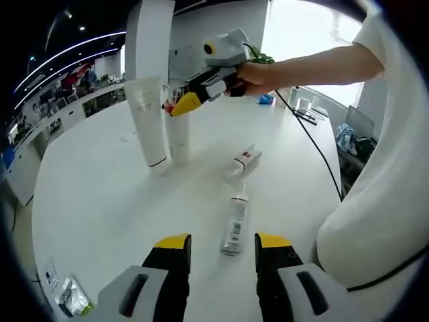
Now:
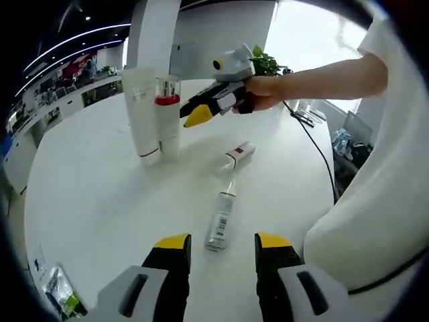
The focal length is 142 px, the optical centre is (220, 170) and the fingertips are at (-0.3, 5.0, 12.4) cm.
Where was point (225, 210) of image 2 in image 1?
[238, 216]
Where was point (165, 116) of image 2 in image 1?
[173, 125]
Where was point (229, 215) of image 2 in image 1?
[242, 220]
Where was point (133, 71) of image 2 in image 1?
[136, 81]
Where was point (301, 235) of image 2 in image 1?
[310, 234]
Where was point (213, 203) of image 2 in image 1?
[225, 209]
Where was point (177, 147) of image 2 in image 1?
[187, 155]
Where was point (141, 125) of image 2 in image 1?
[148, 136]
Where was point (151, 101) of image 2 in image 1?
[157, 111]
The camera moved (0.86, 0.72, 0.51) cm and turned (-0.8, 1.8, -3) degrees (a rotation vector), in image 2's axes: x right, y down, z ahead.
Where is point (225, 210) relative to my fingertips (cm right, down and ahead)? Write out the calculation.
Same point in image 1: (238, 216)
Lens distortion: small
Corrected for the turn = (238, 216) rotated by (0.8, -1.8, 3) degrees = (231, 214)
Shift in x = 231 - 225 = 6 px, too small to triangulate
Estimated depth ≈ 18.7 cm
Right of the camera ≈ 0.6 cm
Down from the camera ≈ 5.5 cm
Offset = (right, down, depth) - fingertips = (0.6, 5.5, 18.7) - (-0.3, 5.0, 12.4) = (0.9, 0.5, 6.3) cm
Between the fingers? no
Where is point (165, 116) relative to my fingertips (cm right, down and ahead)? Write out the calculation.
Same point in image 1: (173, 125)
Lens distortion: too large to triangulate
Estimated depth ≈ 21.5 cm
Right of the camera ≈ -9.3 cm
Down from the camera ≈ -9.1 cm
Offset = (right, down, depth) - fingertips = (-9.3, -9.1, 21.5) - (-0.3, 5.0, 12.4) = (-9.0, -14.1, 9.1) cm
Between the fingers? no
